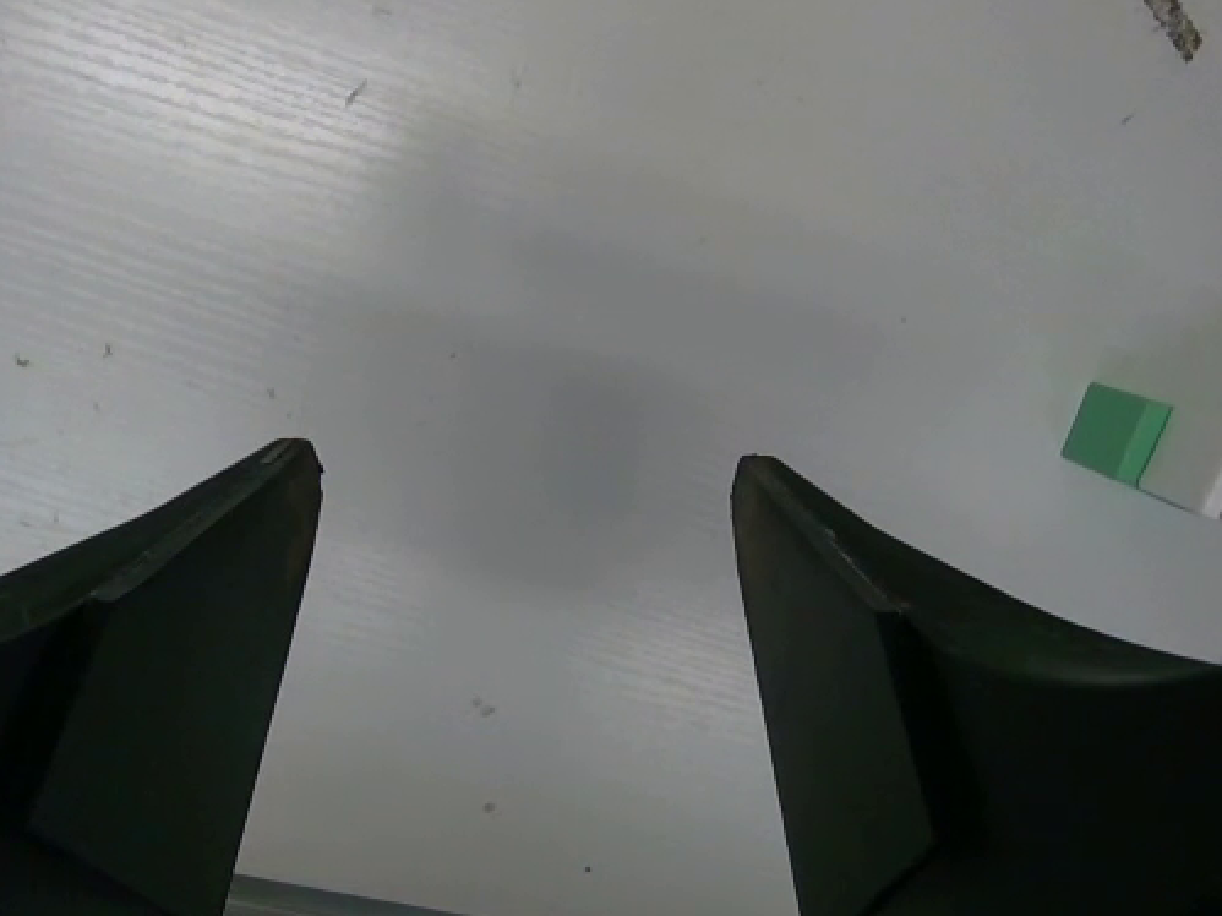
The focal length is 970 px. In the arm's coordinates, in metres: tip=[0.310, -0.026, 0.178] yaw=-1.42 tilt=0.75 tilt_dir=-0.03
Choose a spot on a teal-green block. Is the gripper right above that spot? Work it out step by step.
Teal-green block: pixel (1115, 427)
Where the gripper would land: (458, 337)
Gap right in the picture ≈ 0.226 m
Gap up in the picture ≈ -0.032 m
Picture right, in the arm's axes = (cos(yaw), sin(yaw)) = (cos(-1.42), sin(-1.42)) = (0.150, -0.989)
Picture up, in the arm's axes = (-sin(yaw), cos(yaw)) = (0.989, 0.150)
Move = gap right × picture right + gap up × picture up = 0.226 × (0.150, -0.989) + (-0.032) × (0.989, 0.150) = (0.002, -0.228) m
Goal = tip + move = (0.310, -0.026) + (0.002, -0.228) = (0.312, -0.254) m
Length of the move = √(0.002² + (-0.228)²) = 0.228 m
Lined up (within 0.02 m)? 0.228 ≥ 0.02, so no
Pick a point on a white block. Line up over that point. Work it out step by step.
White block: pixel (1203, 451)
Where the gripper would land: (458, 337)
Gap right in the picture ≈ 0.233 m
Gap up in the picture ≈ -0.034 m
Picture right, in the arm's axes = (cos(yaw), sin(yaw)) = (cos(-1.42), sin(-1.42)) = (0.150, -0.989)
Picture up, in the arm's axes = (-sin(yaw), cos(yaw)) = (0.989, 0.150)
Move = gap right × picture right + gap up × picture up = 0.233 × (0.150, -0.989) + (-0.034) × (0.989, 0.150) = (0.001, -0.236) m
Goal = tip + move = (0.310, -0.026) + (0.001, -0.236) = (0.311, -0.262) m
Length of the move = √(0.001² + (-0.236)²) = 0.236 m
Lined up before moving (within 0.02 m)? 0.236 ≥ 0.02, so no
